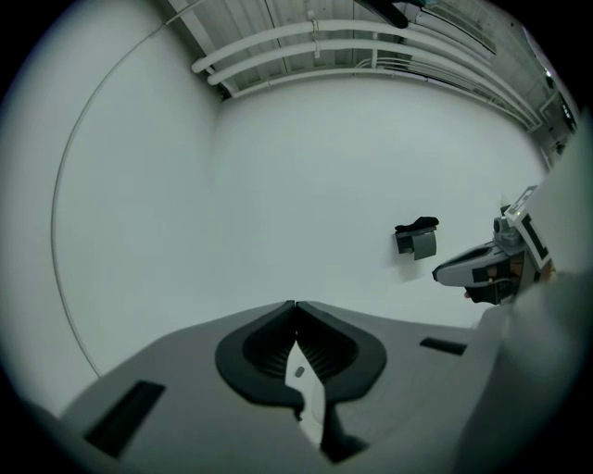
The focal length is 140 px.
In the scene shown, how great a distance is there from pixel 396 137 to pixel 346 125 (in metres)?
0.340

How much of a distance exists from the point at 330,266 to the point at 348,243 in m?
0.146

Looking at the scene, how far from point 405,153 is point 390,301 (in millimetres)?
874

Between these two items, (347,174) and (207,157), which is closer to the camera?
(347,174)

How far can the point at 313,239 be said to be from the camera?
702 mm

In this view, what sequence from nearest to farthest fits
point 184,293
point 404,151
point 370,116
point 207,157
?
1. point 184,293
2. point 404,151
3. point 370,116
4. point 207,157

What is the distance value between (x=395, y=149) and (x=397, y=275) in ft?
2.463

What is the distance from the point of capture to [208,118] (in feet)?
3.041

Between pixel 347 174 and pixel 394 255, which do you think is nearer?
pixel 394 255

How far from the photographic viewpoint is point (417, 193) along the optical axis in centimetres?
62.8

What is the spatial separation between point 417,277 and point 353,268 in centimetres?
35.0

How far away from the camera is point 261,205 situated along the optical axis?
79.0 centimetres

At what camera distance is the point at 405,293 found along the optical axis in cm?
56.4

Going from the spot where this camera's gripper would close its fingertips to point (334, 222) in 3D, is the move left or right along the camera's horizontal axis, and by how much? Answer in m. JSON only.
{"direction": "right", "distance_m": 0.184}

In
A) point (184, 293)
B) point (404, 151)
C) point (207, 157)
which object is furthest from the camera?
point (207, 157)

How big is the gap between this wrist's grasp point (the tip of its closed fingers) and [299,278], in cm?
59.7

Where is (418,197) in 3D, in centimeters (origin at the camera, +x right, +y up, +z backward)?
(68.0, 20.5, -62.4)

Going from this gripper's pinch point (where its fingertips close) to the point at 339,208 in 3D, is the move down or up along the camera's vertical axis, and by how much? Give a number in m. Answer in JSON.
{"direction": "up", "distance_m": 0.186}

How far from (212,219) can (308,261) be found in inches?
26.50

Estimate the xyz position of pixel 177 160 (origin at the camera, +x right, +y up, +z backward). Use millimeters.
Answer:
(-696, 433, -620)

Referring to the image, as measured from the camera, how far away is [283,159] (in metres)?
0.815

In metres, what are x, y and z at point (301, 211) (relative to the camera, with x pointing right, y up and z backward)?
(0.029, 0.122, -0.737)

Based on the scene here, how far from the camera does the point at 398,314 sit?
0.553 metres

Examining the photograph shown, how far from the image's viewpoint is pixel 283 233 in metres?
0.738

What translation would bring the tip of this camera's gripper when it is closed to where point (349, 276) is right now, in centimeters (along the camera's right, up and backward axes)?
(25.1, -15.1, -52.9)

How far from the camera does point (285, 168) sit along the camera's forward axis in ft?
2.628
